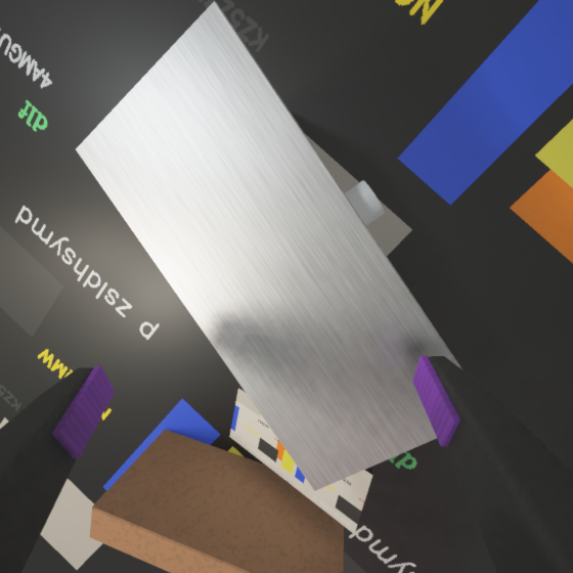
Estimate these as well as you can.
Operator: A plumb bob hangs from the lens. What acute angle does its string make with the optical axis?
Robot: 16 deg
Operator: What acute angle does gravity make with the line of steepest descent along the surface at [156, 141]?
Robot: 90 deg
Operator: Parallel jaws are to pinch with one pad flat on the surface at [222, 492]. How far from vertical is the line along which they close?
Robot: 90 deg
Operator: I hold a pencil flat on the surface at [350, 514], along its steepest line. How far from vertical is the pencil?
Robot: 66 deg
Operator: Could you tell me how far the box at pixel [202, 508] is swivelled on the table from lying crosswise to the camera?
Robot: 12 deg
